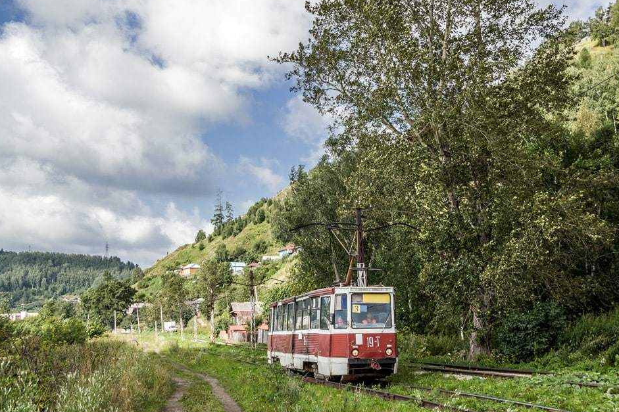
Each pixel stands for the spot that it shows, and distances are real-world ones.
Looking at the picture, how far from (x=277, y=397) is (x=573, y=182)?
17.4 m

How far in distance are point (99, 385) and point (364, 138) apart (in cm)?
1781

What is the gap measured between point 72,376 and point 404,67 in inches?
682

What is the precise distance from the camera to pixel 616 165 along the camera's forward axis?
98.4 ft

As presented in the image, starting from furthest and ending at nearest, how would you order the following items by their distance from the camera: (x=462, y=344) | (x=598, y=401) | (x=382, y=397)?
(x=462, y=344)
(x=382, y=397)
(x=598, y=401)

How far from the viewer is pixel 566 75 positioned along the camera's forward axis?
78.3ft

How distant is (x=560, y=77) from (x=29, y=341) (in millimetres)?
22855

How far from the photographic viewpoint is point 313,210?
45.3 m

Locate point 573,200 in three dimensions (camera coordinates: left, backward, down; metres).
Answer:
(-10.98, -21.97, -0.24)

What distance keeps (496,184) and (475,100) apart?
152 inches

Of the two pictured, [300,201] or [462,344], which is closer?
[462,344]

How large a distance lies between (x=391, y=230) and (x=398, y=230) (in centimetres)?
564

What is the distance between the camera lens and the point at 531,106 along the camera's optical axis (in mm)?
23883

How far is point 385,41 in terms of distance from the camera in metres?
23.9

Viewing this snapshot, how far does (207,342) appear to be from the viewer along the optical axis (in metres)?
71.6

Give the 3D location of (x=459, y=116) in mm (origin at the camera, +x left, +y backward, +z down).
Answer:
(-6319, -22360, -3767)

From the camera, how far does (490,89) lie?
883 inches

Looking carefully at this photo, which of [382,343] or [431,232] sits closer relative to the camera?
[382,343]

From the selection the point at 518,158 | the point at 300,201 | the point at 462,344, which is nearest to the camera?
the point at 518,158

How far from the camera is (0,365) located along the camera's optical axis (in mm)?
11093

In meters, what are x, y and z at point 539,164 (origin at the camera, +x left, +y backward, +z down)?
(-10.03, -23.09, -1.81)

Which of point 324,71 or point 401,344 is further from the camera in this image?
point 401,344

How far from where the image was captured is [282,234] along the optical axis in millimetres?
47632
